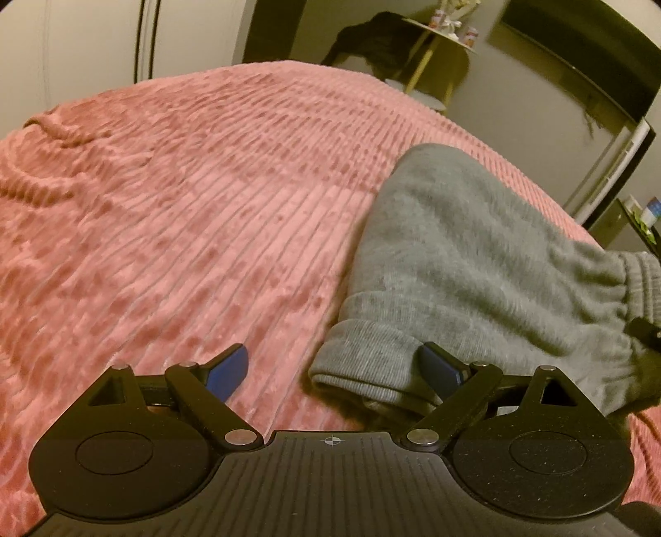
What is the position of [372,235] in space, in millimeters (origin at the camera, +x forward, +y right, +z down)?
(217, 29, -31)

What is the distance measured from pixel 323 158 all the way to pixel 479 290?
22.0 cm

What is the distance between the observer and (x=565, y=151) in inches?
53.09

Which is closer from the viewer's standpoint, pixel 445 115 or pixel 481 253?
pixel 481 253

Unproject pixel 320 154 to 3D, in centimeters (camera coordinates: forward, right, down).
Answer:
(32.4, -1.2, -13.7)

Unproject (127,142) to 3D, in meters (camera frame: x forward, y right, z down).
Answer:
(0.244, -0.207, -0.139)

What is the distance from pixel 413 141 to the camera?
424mm

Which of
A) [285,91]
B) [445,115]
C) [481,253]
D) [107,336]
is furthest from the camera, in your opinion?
[445,115]

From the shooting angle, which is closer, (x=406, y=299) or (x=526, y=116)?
(x=406, y=299)

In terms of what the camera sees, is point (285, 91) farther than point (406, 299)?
Yes

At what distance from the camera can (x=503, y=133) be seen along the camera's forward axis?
1.543 m

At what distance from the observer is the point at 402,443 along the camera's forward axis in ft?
0.207

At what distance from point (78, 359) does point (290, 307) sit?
0.139 meters

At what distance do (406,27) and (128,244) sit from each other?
6.404ft

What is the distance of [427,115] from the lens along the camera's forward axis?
20.67 inches

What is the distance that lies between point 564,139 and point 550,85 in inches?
13.30

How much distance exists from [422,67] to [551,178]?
1.019 metres

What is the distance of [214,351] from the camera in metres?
0.165

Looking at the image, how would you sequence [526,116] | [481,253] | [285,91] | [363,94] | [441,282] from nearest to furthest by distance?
[441,282]
[481,253]
[285,91]
[363,94]
[526,116]

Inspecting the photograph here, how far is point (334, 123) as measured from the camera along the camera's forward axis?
1.251 feet

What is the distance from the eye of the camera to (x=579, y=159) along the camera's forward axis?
51.64 inches

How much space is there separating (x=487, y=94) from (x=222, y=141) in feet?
6.120

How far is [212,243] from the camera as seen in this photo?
21.0 cm
